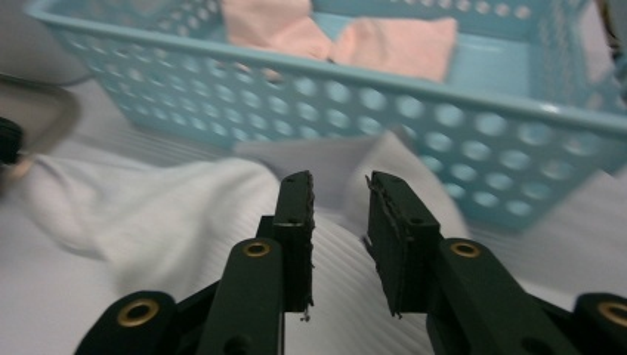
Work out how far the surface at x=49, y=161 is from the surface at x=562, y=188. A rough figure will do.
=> 27 cm
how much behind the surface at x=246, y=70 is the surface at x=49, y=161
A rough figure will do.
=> 5 cm
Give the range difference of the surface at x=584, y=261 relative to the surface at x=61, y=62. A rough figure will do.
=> -9 cm
